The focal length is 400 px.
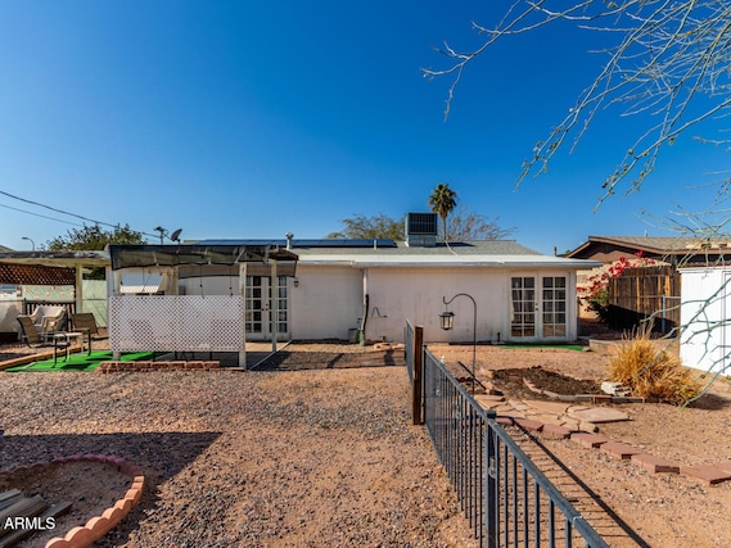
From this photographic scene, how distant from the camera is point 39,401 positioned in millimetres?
6290

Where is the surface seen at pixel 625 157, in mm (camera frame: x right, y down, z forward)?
(1235, -555, 1884)

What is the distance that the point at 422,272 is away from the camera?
39.2ft

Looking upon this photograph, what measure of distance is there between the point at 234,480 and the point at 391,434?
1820 mm

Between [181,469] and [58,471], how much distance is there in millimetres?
1067

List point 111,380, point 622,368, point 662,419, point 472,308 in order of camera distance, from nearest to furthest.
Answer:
point 662,419 < point 622,368 < point 111,380 < point 472,308

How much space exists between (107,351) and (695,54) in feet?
42.3

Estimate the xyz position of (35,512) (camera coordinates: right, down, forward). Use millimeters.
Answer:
(-2327, 1687, 2902)

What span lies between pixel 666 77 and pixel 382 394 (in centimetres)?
538

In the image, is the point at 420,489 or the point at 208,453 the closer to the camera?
the point at 420,489

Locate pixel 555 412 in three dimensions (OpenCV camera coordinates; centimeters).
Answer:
(252, 183, 526)

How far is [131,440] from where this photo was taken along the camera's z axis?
457 cm

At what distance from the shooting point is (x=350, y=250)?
15.3m

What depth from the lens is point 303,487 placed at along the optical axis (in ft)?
11.3

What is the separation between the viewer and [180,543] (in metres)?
2.71

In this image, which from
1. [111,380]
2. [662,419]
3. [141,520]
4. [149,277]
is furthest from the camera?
[149,277]

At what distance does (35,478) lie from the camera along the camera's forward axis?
3.60m

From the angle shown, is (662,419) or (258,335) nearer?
(662,419)

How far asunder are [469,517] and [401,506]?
53 centimetres

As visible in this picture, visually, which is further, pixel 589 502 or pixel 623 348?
pixel 623 348

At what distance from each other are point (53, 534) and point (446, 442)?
9.66ft

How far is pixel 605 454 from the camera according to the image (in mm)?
4011

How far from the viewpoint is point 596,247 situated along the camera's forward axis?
22.5 meters
